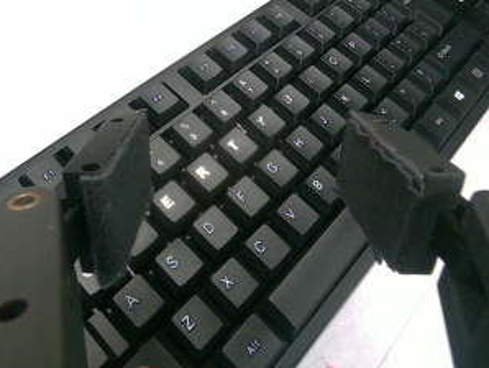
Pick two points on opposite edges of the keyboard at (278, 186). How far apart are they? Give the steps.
Physical span ~ 13.0 cm
Opposite edges: (191, 54), (349, 294)
Apparent span = sqrt((349 - 191)**2 + (294 - 54)**2) = 287 px
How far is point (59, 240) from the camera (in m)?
0.07
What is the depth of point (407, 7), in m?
0.21
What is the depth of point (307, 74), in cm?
17.7
